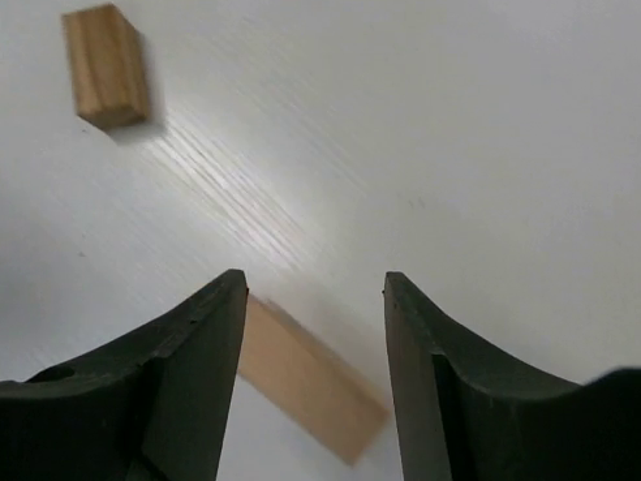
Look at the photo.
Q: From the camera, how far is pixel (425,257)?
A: 27.7 cm
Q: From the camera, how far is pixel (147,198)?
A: 29.2 cm
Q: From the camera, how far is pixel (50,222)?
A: 29.5 cm
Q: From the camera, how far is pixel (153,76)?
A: 29.8 cm
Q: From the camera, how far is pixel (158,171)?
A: 29.3 cm
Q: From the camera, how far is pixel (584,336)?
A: 26.7 cm
